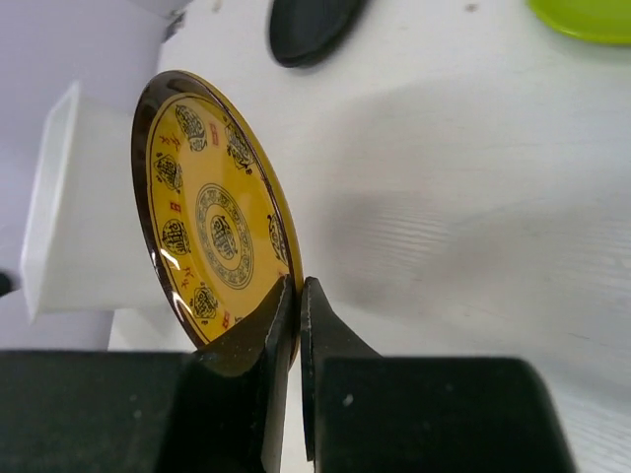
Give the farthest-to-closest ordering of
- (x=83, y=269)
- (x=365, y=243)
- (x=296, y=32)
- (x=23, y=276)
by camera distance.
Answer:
(x=23, y=276), (x=83, y=269), (x=296, y=32), (x=365, y=243)

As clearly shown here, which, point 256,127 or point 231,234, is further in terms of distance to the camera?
point 256,127

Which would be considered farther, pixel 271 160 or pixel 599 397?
pixel 271 160

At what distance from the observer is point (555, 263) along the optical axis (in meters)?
0.192

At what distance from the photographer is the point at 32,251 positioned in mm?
650

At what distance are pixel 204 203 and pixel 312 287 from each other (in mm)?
101

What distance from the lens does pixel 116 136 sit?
1.406 feet

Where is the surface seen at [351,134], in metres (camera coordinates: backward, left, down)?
(-0.319, -0.030, -0.089)

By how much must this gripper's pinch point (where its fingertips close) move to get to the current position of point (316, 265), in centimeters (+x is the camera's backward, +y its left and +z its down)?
(-18.0, -0.7, 0.3)

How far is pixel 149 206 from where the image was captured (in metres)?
0.233

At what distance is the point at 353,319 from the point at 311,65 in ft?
0.821

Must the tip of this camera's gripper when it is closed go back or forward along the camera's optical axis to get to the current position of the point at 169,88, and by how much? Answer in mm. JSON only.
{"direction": "forward", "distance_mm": 27}

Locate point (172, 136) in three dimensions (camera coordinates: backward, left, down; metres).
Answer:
(-0.199, 0.074, -0.055)

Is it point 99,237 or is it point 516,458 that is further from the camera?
point 99,237

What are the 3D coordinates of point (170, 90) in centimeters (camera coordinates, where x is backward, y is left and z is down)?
(-17.7, 6.7, -7.0)

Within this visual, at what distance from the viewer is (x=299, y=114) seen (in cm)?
38.1

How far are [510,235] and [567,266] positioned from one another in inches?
1.29

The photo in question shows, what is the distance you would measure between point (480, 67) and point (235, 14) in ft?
1.385

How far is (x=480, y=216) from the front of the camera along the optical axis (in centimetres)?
22.5

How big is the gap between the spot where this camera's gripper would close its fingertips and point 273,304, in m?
0.041

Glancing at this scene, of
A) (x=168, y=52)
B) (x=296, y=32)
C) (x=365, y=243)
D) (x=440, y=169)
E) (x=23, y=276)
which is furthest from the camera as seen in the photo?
(x=168, y=52)

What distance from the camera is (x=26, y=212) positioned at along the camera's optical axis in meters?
0.711

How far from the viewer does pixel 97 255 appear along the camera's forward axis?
433mm

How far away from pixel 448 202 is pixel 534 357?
3.96 inches

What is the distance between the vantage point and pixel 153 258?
243 mm

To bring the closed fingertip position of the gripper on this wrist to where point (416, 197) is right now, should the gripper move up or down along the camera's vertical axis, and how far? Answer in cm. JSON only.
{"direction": "up", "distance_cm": 4.7}

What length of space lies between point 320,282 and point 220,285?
123 mm
